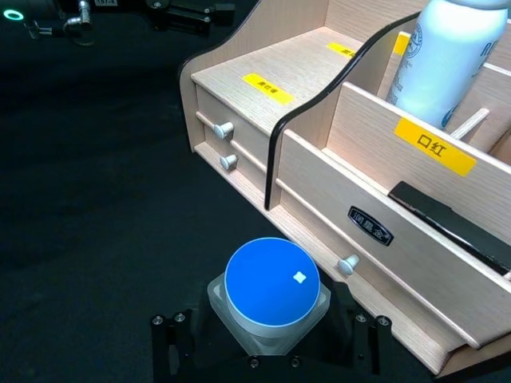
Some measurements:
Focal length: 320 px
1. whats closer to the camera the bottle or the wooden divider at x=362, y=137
Between the wooden divider at x=362, y=137 and the bottle, the nearer to the camera turns out to be the bottle.
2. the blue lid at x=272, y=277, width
Measured across, the blue lid at x=272, y=277 comes to 0.053 meters.
